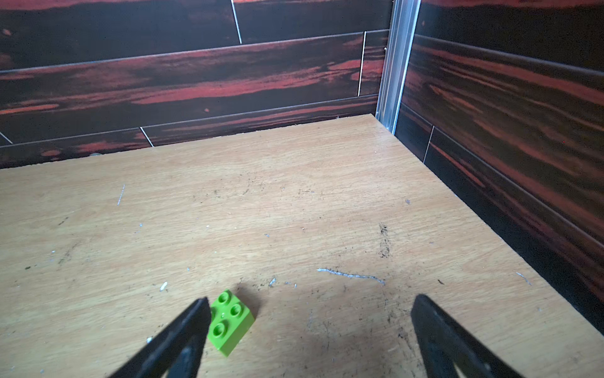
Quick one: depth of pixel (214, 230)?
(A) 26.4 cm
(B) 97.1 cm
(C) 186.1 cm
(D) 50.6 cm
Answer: A
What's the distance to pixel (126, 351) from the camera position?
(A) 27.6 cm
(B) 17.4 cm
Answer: B
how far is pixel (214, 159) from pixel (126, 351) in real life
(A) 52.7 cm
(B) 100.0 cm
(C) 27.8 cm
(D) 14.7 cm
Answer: C
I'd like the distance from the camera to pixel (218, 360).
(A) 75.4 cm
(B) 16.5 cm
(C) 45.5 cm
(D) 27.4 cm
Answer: B
